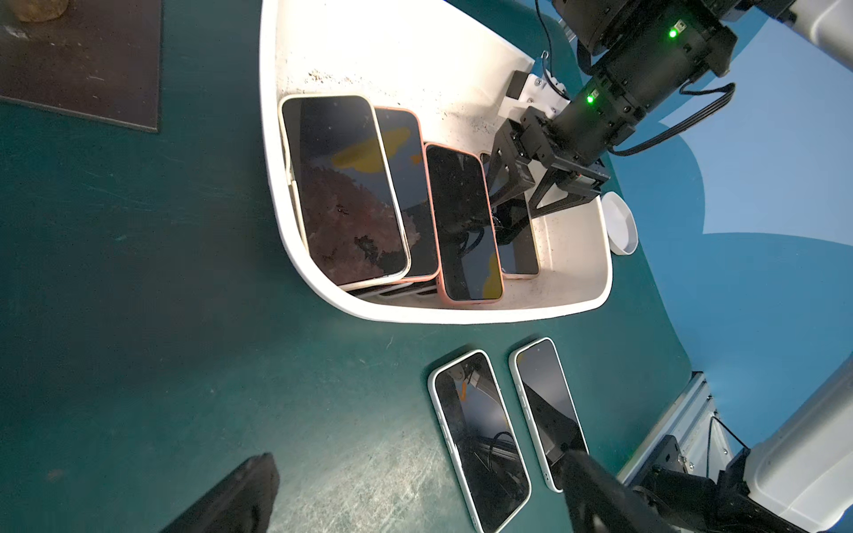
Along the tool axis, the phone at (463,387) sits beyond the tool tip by 15.0 cm.
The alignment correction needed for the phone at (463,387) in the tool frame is 4.0 cm to the right and 11.8 cm down.
